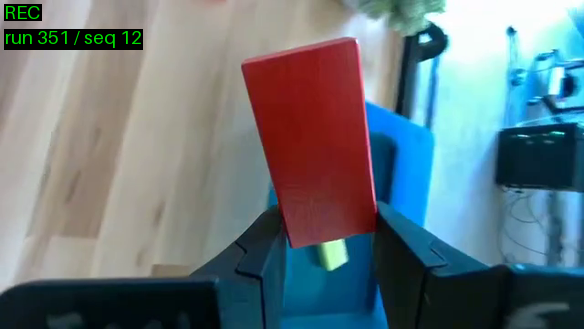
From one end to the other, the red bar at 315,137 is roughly 6 centimeters.
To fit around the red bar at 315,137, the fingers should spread 3 centimeters.
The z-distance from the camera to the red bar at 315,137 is 9 centimeters.
